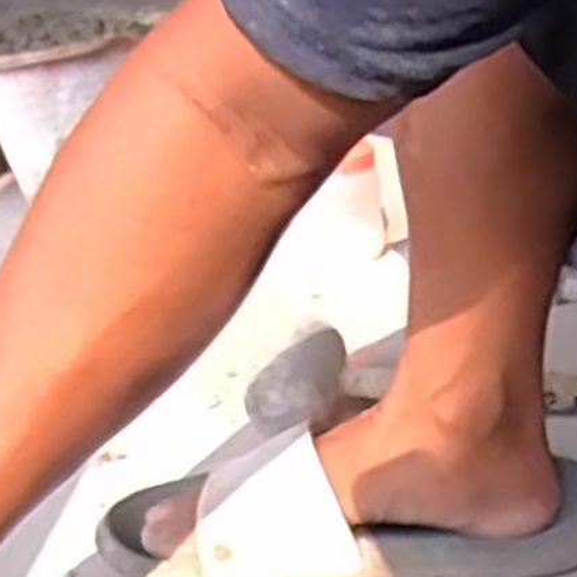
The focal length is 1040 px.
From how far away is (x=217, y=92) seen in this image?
12.13 inches

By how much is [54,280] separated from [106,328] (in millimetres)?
22

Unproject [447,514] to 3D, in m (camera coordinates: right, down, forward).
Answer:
(0.082, 0.118, 0.553)

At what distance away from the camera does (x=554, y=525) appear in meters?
0.562

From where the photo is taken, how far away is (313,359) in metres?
0.687

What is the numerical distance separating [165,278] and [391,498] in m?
0.265

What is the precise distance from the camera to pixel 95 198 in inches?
12.40

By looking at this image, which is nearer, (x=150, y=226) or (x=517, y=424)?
(x=150, y=226)

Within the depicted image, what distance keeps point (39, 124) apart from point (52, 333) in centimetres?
80.9

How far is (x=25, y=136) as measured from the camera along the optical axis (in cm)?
111.3

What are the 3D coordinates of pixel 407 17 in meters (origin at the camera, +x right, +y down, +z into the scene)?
(0.030, -0.070, 0.276)

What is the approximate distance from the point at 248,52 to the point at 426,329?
26.2cm

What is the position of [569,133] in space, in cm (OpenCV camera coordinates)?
(12.0, -6.7, 46.6)

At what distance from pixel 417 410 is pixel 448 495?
48 mm

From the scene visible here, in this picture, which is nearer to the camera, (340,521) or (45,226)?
(45,226)

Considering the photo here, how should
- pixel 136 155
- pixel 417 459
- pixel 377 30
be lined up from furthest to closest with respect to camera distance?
pixel 417 459 → pixel 136 155 → pixel 377 30

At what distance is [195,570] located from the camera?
539 mm

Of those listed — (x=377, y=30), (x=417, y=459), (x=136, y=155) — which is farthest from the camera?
(x=417, y=459)

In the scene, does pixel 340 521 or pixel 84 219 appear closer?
pixel 84 219

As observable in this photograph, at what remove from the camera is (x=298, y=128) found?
31.2 centimetres

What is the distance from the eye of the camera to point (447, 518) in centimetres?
55.4

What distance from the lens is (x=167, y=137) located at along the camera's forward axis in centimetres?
31.2

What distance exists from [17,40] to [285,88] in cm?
98.5
